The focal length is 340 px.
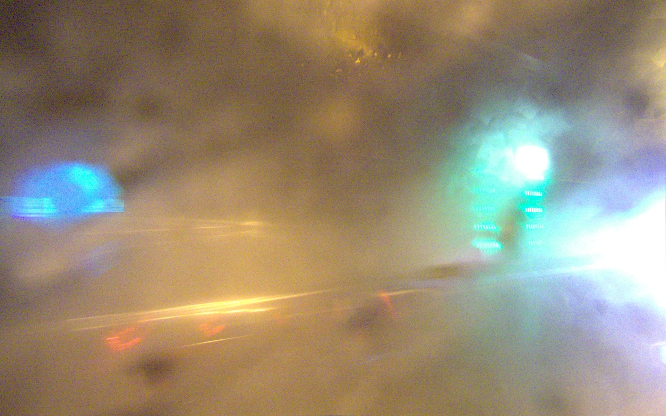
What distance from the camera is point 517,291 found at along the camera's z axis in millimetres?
10507

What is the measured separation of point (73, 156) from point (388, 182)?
5.86 metres

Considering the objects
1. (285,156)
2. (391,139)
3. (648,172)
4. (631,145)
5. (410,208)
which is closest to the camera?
(285,156)

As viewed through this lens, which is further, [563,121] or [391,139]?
[563,121]

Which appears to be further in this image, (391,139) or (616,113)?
(616,113)

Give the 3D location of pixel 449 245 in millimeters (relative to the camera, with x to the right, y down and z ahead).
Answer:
(2967, 867, 8888)

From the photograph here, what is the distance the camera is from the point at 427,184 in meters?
8.60

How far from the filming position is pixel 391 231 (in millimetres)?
7987

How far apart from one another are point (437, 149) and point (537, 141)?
13.9ft

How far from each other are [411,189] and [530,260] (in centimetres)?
509

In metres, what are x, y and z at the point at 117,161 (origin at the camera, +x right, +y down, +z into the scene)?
(-3.38, -0.73, 5.30)

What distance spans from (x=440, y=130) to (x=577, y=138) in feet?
21.0

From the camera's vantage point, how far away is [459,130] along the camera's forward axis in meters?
8.96

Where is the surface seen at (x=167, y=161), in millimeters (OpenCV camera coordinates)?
(-2771, -773, 5623)

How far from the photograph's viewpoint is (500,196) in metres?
10.4

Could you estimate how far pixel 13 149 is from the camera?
4.68 meters

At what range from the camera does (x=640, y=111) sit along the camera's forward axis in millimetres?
11117

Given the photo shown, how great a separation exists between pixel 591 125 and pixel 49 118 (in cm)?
1510

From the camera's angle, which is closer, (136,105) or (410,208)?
(136,105)

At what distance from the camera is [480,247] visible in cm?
967

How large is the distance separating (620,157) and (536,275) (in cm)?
920

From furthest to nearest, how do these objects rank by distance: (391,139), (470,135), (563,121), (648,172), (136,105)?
1. (648,172)
2. (563,121)
3. (470,135)
4. (391,139)
5. (136,105)

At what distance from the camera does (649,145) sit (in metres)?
14.6
